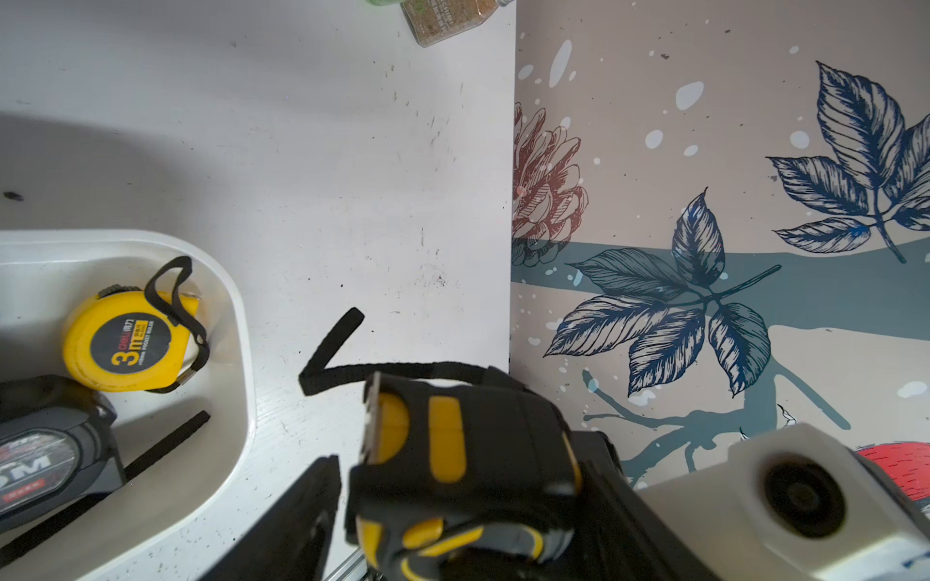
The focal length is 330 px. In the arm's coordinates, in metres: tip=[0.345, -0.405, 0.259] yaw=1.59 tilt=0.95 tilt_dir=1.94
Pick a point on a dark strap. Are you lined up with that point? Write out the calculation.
Dark strap: at (176, 313)
Where the gripper would land if lowered straight down: (228, 336)
Error right in the image ≈ -0.019 m
Error up in the image ≈ 0.014 m
Image right, in the arm's axes = (cos(yaw), sin(yaw)) = (cos(1.59), sin(1.59)) = (-0.019, 1.000)
Image up, in the arm's axes = (-sin(yaw), cos(yaw)) = (-1.000, -0.019)
Move = error right × image right + error up × image up = -0.019 × (-0.019, 1.000) + 0.014 × (-1.000, -0.019) = (-0.014, -0.019) m
Goal = tip + move = (0.345, -0.405) + (-0.014, -0.019) = (0.331, -0.424) m
Length of the move = √((-0.014)² + (-0.019)²) = 0.024 m
Lined up (within 0.02 m)? 0.024 ≥ 0.02, so no
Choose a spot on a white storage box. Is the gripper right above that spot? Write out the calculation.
White storage box: at (114, 259)
Where the gripper would land if lowered straight down: (228, 336)
Error right in the image ≈ -0.036 m
Error up in the image ≈ 0.045 m
Image right, in the arm's axes = (cos(yaw), sin(yaw)) = (cos(1.59), sin(1.59)) = (-0.019, 1.000)
Image up, in the arm's axes = (-sin(yaw), cos(yaw)) = (-1.000, -0.019)
Move = error right × image right + error up × image up = -0.036 × (-0.019, 1.000) + 0.045 × (-1.000, -0.019) = (-0.044, -0.037) m
Goal = tip + move = (0.345, -0.405) + (-0.044, -0.037) = (0.301, -0.442) m
Length of the move = √((-0.044)² + (-0.037)²) = 0.057 m
Lined up (within 0.02 m)? 0.057 ≥ 0.02, so no
